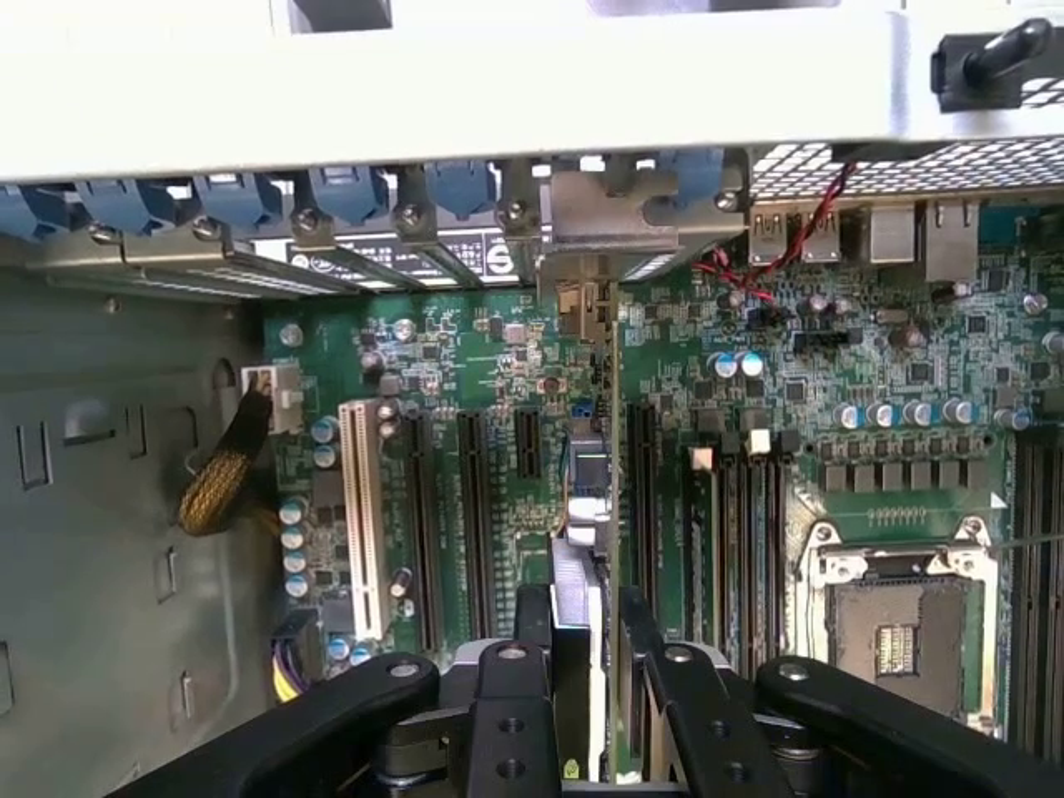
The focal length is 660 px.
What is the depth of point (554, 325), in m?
0.236
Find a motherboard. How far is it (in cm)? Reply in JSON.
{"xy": [825, 431], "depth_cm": 23.9}
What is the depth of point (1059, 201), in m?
0.217
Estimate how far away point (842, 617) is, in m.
0.243
